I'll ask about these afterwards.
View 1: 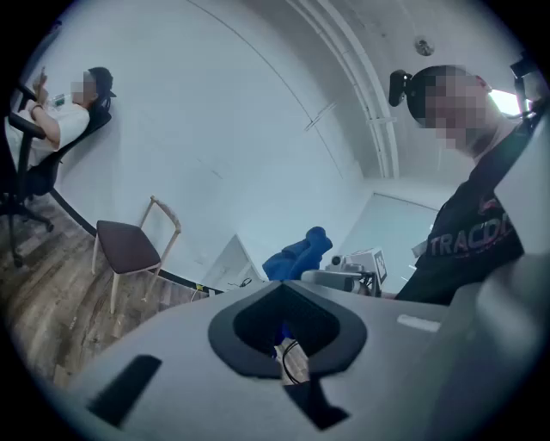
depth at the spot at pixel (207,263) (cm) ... 112
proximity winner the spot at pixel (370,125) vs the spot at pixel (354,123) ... spot at pixel (370,125)
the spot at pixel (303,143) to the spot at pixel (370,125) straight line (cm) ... 115
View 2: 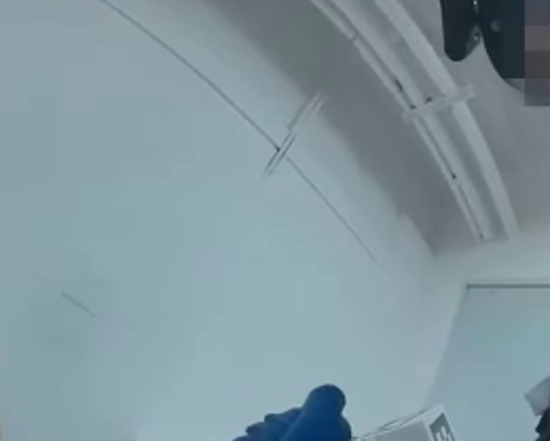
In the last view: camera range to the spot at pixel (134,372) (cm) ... 96
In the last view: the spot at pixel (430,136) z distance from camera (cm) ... 204
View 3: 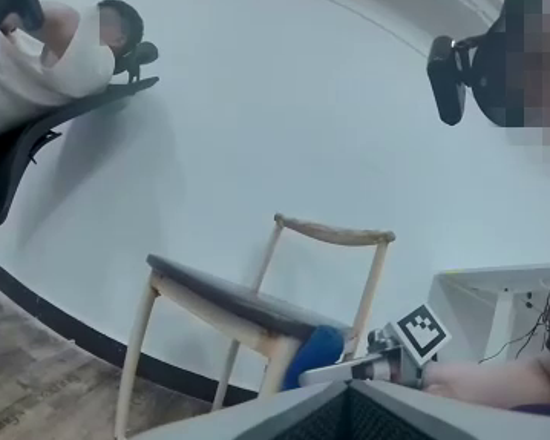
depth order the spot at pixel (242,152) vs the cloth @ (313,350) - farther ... spot at pixel (242,152)
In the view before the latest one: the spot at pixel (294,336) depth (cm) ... 146
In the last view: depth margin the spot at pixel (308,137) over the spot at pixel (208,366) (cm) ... 27
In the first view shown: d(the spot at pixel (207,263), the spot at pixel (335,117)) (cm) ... 232
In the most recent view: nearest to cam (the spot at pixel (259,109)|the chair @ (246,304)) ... chair @ (246,304)
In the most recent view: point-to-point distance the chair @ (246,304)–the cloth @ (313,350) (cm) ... 10
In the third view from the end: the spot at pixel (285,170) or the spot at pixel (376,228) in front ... spot at pixel (285,170)
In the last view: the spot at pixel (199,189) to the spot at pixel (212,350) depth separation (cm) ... 15
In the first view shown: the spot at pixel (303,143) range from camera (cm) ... 127
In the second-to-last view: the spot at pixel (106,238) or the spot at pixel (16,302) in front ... spot at pixel (16,302)
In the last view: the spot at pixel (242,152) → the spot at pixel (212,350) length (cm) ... 71
